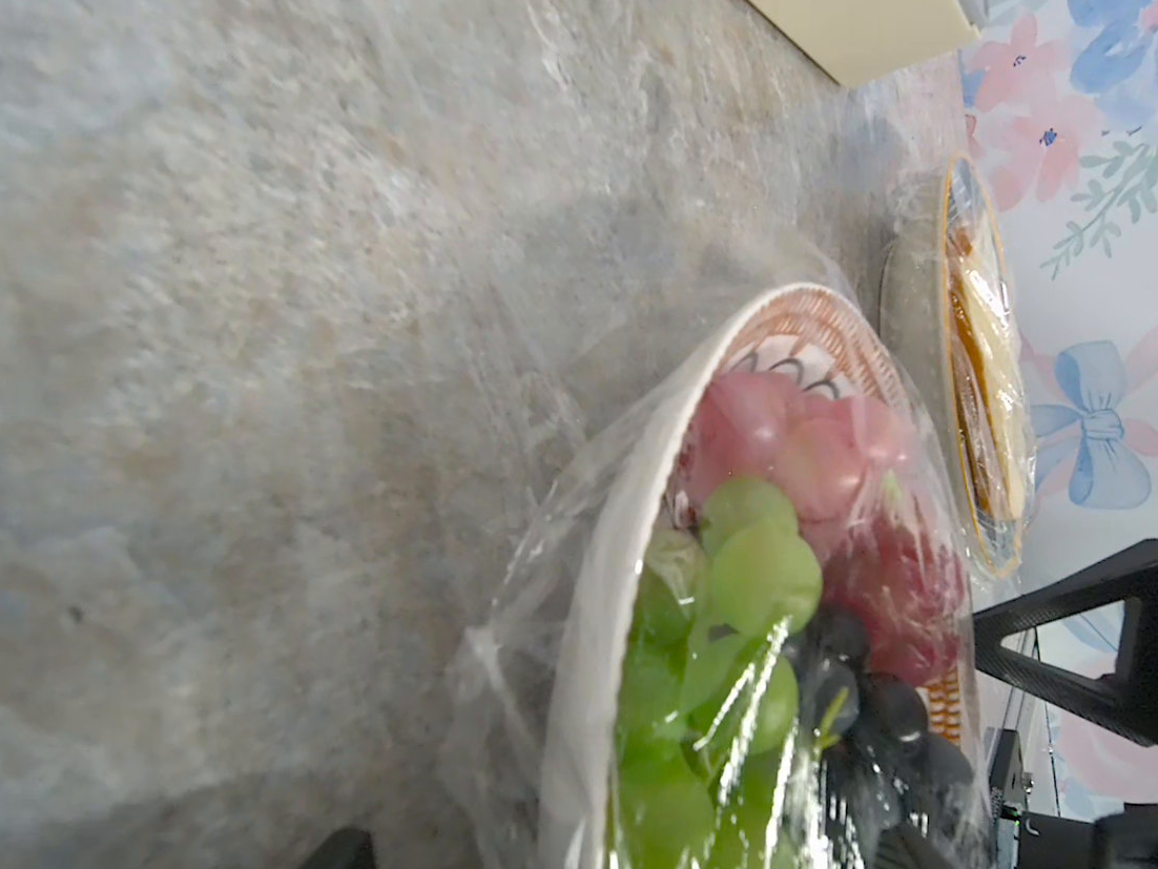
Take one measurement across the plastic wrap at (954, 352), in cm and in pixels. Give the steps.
Actual size ≈ 16.5 cm
Opposite edges: (928, 191), (990, 573)
Size in pixels = sqrt((990 - 928)^2 + (573 - 191)^2) = 387 px
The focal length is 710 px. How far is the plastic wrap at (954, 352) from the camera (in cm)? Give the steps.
Depth = focal length * actual size / size in pixels = 710 * 16.5 / 387 = 30.3 cm
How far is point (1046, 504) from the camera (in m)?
0.663
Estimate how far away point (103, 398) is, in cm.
8.0
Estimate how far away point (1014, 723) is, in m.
0.547
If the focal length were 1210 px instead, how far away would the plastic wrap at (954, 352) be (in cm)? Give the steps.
Depth = focal length * actual size / size in pixels = 1210 * 16.5 / 387 = 51.6 cm
